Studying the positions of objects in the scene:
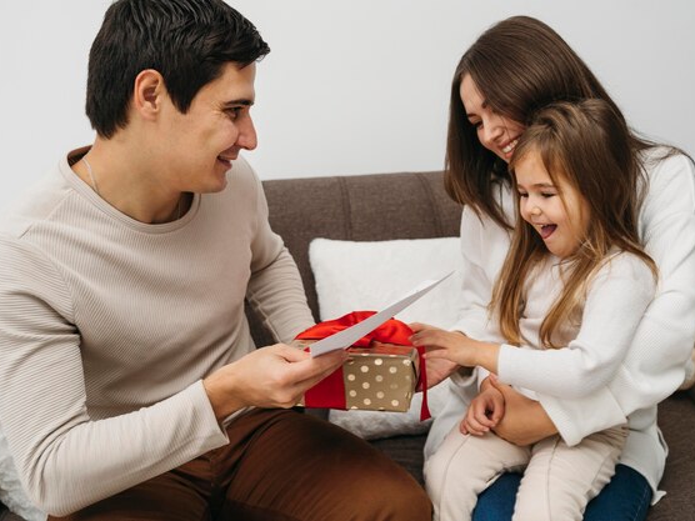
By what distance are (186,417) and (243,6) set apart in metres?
1.34

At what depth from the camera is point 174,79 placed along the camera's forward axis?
1303 millimetres

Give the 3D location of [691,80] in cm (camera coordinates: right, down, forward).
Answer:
(108, -56, 248)

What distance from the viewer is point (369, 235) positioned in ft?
6.84

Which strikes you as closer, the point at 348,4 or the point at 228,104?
the point at 228,104

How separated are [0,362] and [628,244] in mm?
1108

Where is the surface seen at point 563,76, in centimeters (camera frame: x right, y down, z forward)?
(43, -36, 157)

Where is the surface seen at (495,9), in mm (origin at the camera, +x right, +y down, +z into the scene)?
(435, -738, 2321)

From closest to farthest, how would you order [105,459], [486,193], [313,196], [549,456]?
1. [105,459]
2. [549,456]
3. [486,193]
4. [313,196]

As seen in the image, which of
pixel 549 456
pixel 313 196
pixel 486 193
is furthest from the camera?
pixel 313 196

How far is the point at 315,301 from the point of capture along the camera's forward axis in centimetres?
202

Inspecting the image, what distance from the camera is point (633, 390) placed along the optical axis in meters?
1.42

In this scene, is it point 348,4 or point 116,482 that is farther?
point 348,4

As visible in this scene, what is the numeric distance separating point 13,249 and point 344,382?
23.0 inches

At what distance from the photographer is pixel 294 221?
80.9 inches

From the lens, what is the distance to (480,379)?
1.67m

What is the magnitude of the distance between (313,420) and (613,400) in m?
0.57

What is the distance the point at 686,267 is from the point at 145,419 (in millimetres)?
986

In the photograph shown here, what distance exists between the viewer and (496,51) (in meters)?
1.58

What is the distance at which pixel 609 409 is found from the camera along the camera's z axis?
1.42 metres

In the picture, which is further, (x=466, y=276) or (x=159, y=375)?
(x=466, y=276)

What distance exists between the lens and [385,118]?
2.36 metres

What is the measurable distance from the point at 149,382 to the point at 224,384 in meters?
0.26
